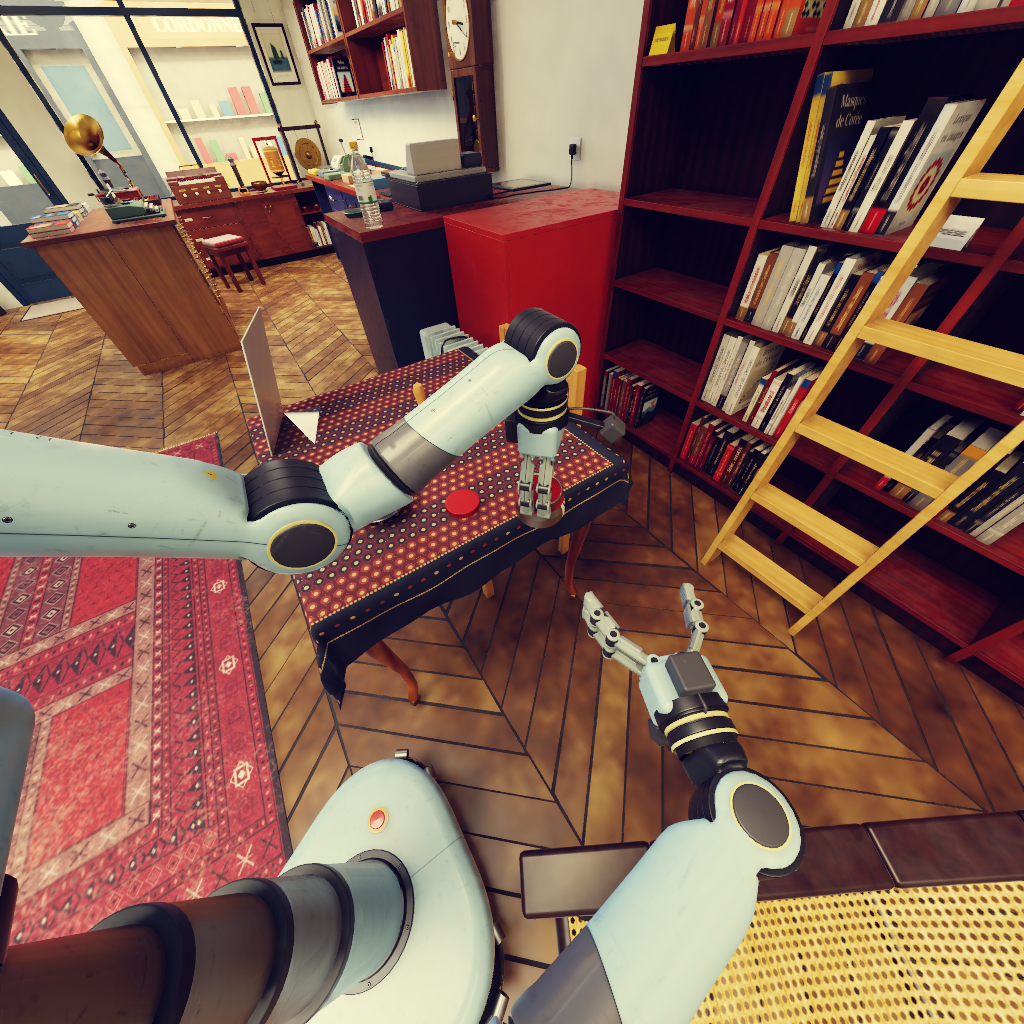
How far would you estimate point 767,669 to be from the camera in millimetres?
1271

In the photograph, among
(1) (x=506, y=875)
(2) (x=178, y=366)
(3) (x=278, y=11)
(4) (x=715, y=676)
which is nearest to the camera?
(4) (x=715, y=676)

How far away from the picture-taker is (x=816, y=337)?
1.20 meters

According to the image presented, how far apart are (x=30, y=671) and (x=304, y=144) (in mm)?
6095

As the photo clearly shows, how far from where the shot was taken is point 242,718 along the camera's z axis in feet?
4.09

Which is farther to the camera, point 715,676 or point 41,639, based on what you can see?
point 41,639

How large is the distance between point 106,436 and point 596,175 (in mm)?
3335

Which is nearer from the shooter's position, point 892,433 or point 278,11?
point 892,433

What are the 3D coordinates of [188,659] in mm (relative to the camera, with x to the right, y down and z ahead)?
(-1203, 549, 1394)

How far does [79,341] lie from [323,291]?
226.4 cm

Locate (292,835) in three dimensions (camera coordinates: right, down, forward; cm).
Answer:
(-61.0, 90.0, 104.2)

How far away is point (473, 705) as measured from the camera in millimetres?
1243

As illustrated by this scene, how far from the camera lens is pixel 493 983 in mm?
756

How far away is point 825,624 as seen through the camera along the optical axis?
136.5cm

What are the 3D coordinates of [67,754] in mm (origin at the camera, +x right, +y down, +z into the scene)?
(-1426, 778, 1202)

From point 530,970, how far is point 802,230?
6.710 feet

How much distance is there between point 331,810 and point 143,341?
3.72 metres

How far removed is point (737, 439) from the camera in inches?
64.12

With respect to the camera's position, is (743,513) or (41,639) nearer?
(743,513)

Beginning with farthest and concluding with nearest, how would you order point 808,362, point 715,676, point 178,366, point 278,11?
point 278,11 > point 178,366 > point 808,362 > point 715,676

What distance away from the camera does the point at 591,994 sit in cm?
22.8

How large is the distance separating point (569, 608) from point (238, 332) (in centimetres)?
402.4

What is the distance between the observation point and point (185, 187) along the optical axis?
4.17 meters
